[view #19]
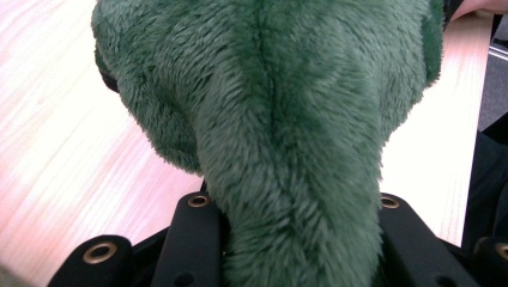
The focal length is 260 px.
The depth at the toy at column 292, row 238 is 60 mm.
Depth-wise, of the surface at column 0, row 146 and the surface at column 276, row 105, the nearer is the surface at column 276, row 105.
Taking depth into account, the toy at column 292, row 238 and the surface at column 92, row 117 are 265 mm apart.
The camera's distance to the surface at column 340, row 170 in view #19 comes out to 62 mm.
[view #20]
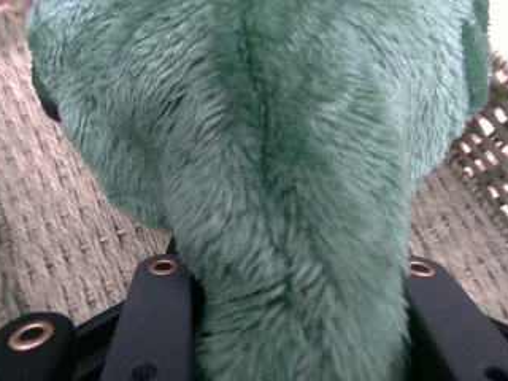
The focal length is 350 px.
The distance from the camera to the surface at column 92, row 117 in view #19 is 257 mm.
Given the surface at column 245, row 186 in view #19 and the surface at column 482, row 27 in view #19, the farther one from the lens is the surface at column 482, row 27 in view #19.
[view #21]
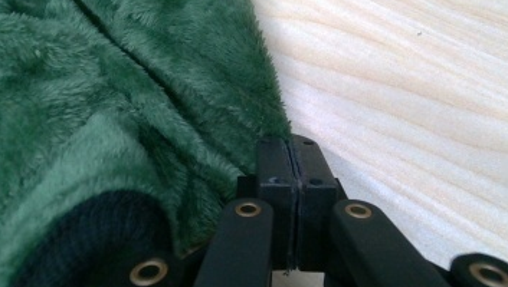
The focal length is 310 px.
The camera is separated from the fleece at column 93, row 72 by 116 mm.
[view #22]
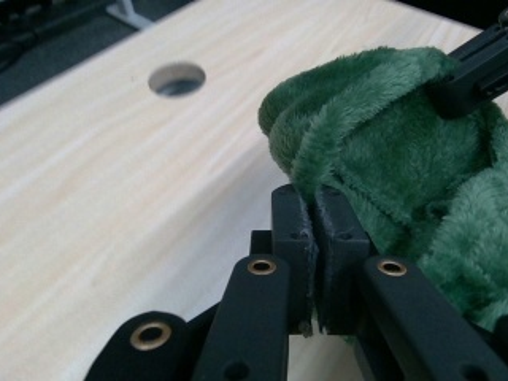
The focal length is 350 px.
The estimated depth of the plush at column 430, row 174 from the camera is 157 mm.
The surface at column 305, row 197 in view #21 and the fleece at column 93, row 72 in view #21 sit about 92 mm from each other.
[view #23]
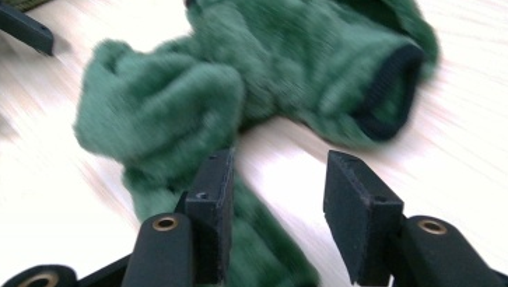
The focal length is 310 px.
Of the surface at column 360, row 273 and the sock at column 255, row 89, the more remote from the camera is the sock at column 255, row 89.
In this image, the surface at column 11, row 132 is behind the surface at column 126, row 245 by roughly 53 mm.
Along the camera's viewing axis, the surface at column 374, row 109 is 157 mm out.
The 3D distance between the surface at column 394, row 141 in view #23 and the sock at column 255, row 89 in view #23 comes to 86 mm.
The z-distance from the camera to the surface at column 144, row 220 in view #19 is 226 mm.
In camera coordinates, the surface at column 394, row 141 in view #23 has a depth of 178 mm.
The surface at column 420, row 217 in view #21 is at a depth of 109 mm.
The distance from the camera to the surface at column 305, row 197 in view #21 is 74 mm.
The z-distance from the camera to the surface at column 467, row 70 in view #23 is 204 mm.
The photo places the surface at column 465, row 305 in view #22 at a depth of 103 mm.
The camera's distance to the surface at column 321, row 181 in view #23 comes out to 168 mm.
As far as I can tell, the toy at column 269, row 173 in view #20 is 64 mm from the camera.
